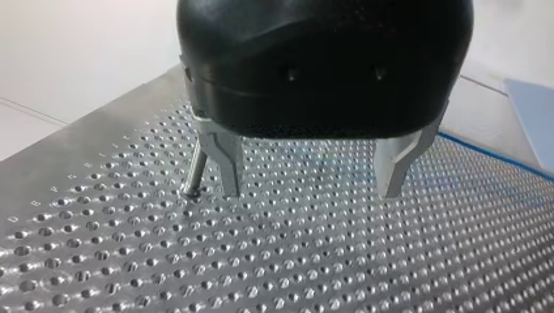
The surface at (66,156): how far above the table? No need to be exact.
Approx. 0 cm.
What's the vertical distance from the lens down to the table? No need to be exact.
Approx. 21 cm.
